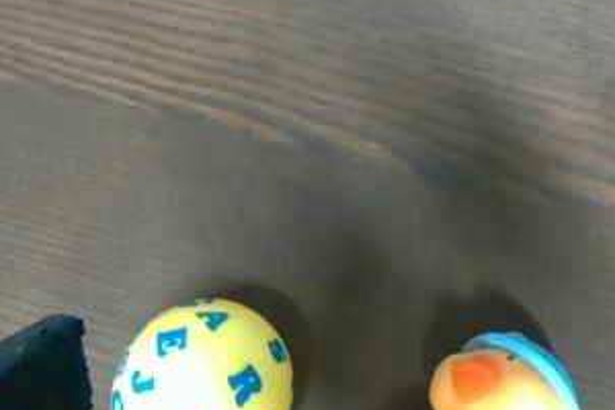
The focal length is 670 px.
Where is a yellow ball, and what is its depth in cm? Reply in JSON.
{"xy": [201, 380], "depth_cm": 22.8}
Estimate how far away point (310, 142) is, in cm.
35.1
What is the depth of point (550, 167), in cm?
35.0
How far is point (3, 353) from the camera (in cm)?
8.1
